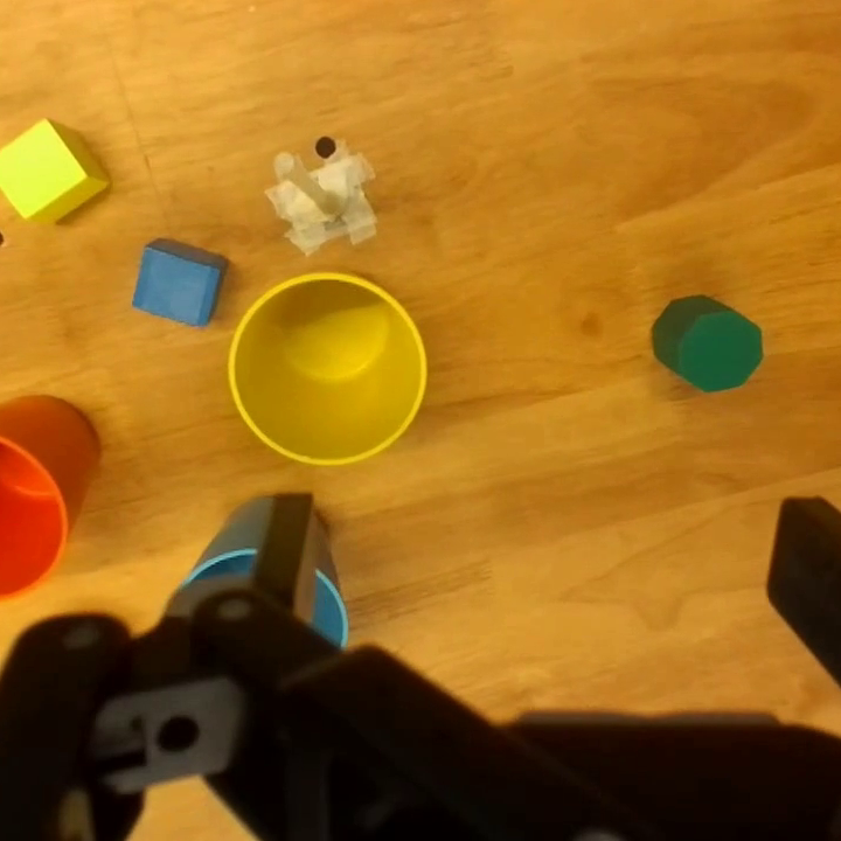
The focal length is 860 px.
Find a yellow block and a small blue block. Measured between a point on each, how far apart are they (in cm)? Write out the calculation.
Yellow block: at (46, 173), depth ≈ 36.3 cm
Small blue block: at (181, 272), depth ≈ 37.7 cm
Difference in the image plane ≈ 6.7 cm
Depth difference = 37.7 - 36.3 = 1.4 cm
Distance = √(difference in the image plane² + depth difference²) = √(6.7² + 1.4²) = 6.8 cm
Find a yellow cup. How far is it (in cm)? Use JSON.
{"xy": [326, 346], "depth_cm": 41.8}
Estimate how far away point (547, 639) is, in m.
0.475
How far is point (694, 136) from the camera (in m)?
0.392
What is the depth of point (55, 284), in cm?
40.6
